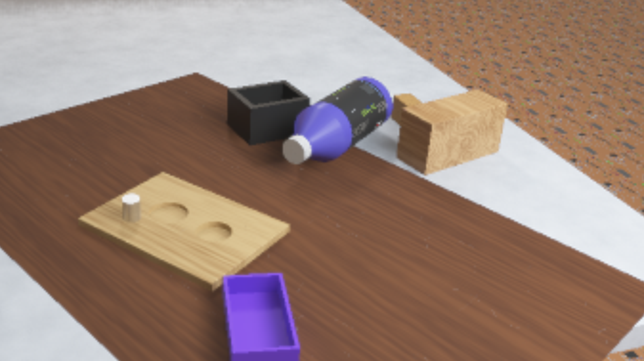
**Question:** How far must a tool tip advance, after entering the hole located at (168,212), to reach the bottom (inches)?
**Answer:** 0.2 inches.

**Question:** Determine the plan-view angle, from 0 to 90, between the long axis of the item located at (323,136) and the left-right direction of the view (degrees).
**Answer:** 59 degrees.

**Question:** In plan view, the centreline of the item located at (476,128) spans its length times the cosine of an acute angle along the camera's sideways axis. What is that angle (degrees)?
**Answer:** 37 degrees.

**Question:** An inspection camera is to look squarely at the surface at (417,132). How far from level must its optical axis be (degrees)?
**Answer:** 0 degrees.

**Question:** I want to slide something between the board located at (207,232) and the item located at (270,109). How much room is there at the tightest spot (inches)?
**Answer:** 5.0 inches.

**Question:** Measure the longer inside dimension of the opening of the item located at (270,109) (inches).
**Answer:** 2.7 inches.

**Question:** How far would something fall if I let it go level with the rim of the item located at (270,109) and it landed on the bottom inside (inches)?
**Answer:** 1.7 inches.

